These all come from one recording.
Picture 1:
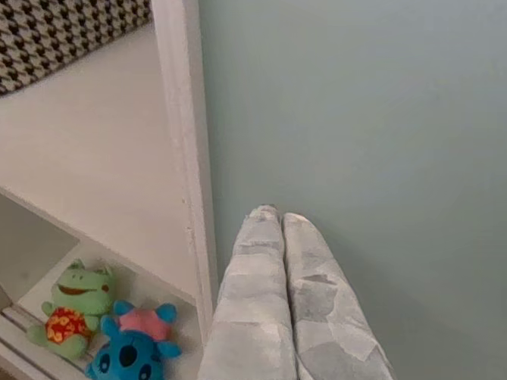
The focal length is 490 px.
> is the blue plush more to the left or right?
left
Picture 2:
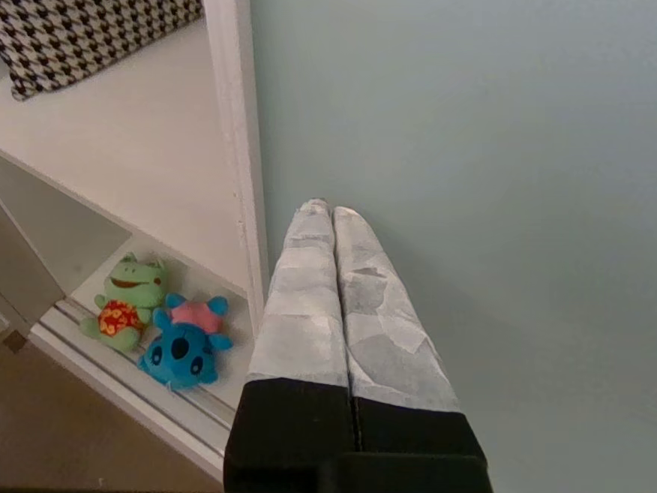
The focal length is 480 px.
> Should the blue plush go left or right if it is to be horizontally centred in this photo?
right
